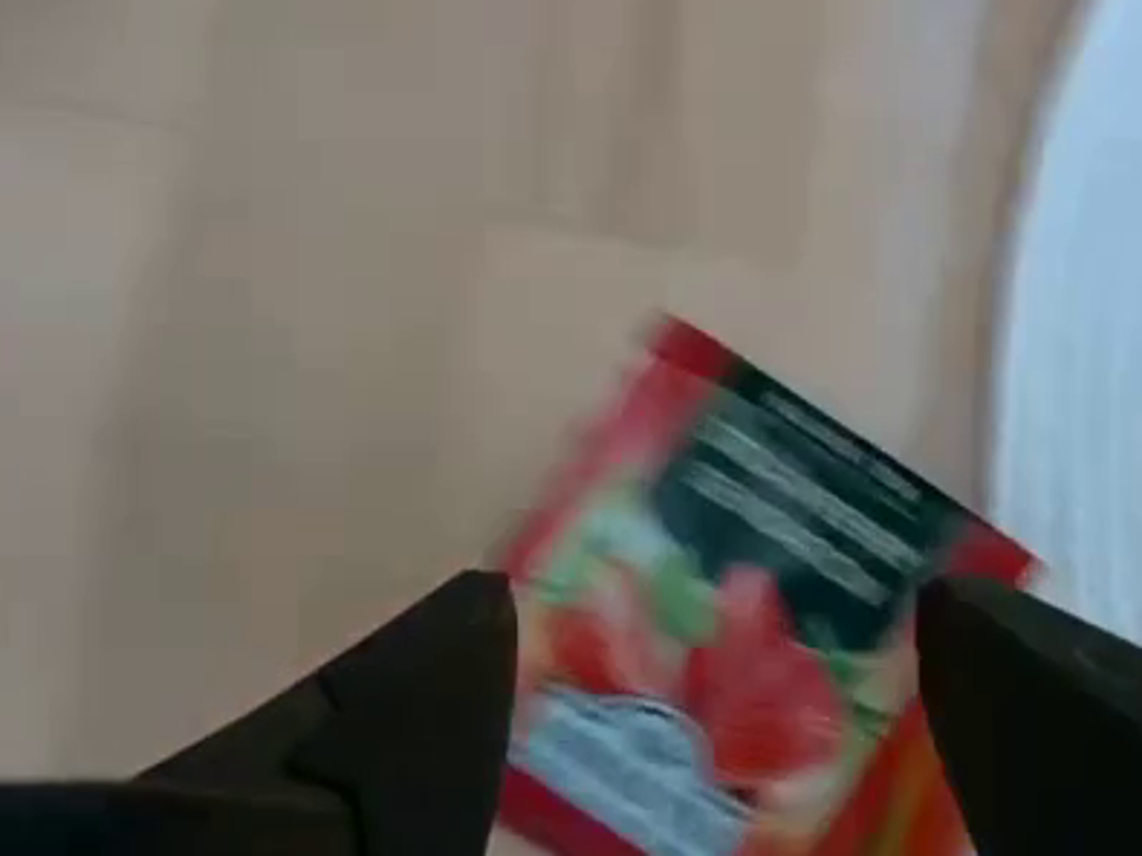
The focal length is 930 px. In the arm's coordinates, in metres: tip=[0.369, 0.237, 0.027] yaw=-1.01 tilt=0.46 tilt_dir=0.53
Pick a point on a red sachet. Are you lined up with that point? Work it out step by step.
Red sachet: pixel (738, 634)
Where the gripper would land: (698, 578)
Error right in the image ≈ 0.005 m
Error up in the image ≈ -0.008 m
Image right, in the arm's axes = (cos(yaw), sin(yaw)) = (cos(-1.01), sin(-1.01)) = (0.532, -0.847)
Image up, in the arm's axes = (-sin(yaw), cos(yaw)) = (0.847, 0.532)
Move = error right × image right + error up × image up = 0.005 × (0.532, -0.847) + (-0.008) × (0.847, 0.532) = (-0.004, -0.008) m
New position = tip + move = (0.369, 0.237) + (-0.004, -0.008) = (0.365, 0.229) m
Length of the move = √((-0.004)² + (-0.008)²) = 0.009 m
Lined up (within 0.02 m)? 0.009 < 0.02, so yes
